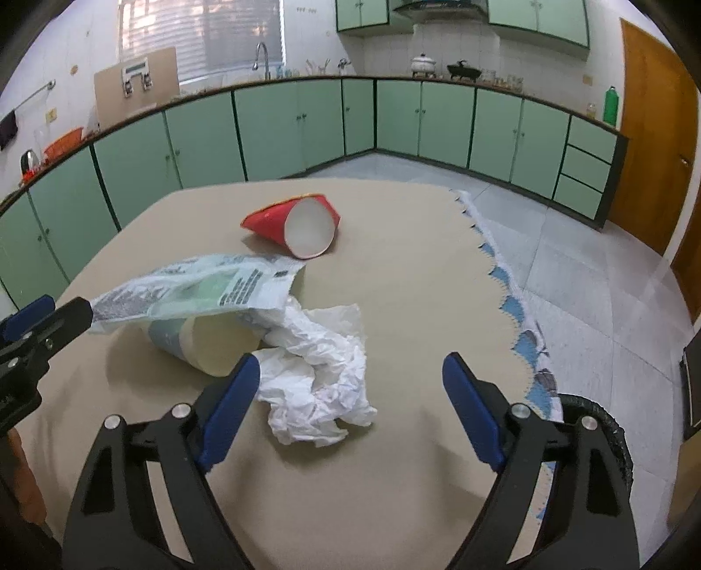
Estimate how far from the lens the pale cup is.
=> 128 millimeters.
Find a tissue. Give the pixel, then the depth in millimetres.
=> (320, 372), 119 millimeters
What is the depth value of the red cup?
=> 215 millimeters.
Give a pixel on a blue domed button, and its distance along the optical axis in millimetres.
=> No blue domed button in this image.
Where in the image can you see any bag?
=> (192, 293)
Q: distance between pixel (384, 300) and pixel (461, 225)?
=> 139 millimeters.
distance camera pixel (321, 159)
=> 1923 millimeters.
